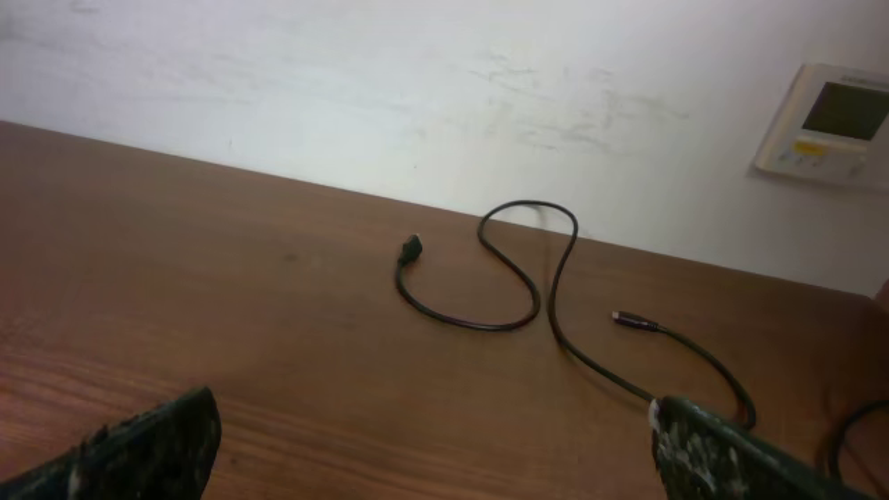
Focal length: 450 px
How far forward must the end effector still travel before its fingertips come level with the small plug at (411,249)? Tell me briefly.
=> Roughly 15.0in ahead of the tips.
to reach the small plug at (411,249) do the jaws go right? Write 1 for yes and 0 for no.
=> 0
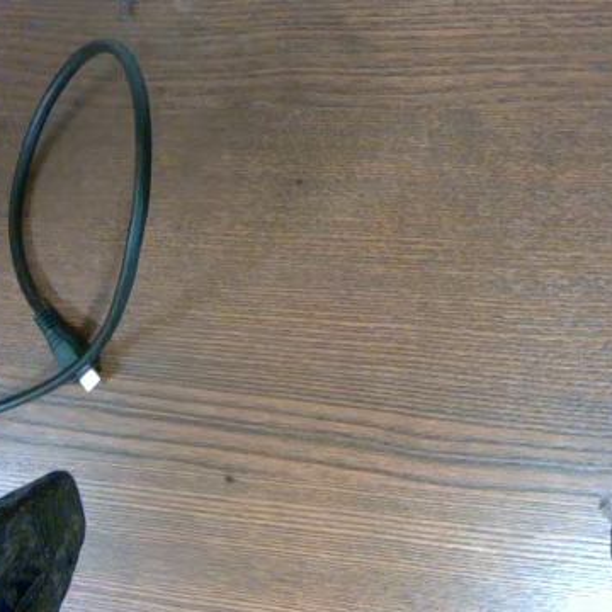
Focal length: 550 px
How far forward must the end effector still travel before its fingertips come level with the small plug at (68,345)? Tell me briefly.
=> Roughly 6.3in ahead of the tips.
to reach the small plug at (68,345) do the jaws go right? Write 1 for yes and 0 for no.
=> 0
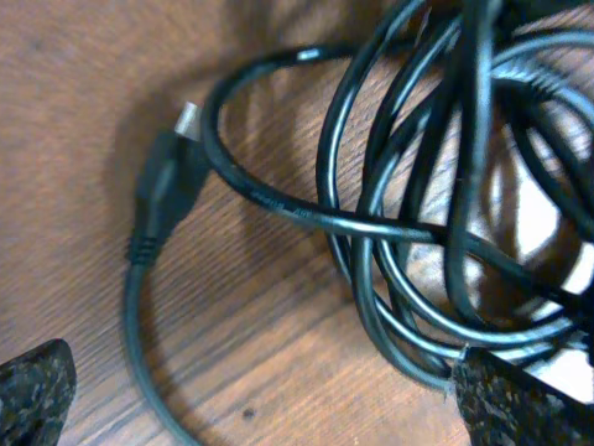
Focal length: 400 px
How far forward must the end effector still travel before its fingertips come level with the small plug at (170,183)? Tell me briefly.
=> Roughly 1.8in ahead of the tips.
to reach the small plug at (170,183) do the jaws go right? Write 1 for yes and 0 for no.
=> 0
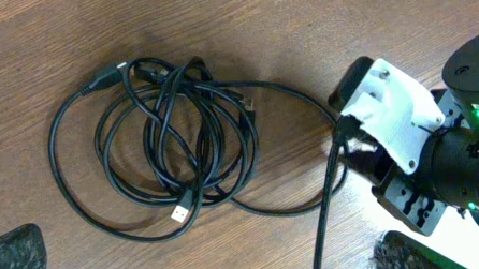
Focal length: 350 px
How far forward must the end effector still travel before its fingertips come level with the small plug at (180,210)? Tell me briefly.
=> Roughly 7.5in ahead of the tips.
to reach the small plug at (180,210) do the jaws go right? Write 1 for yes and 0 for no.
=> 0
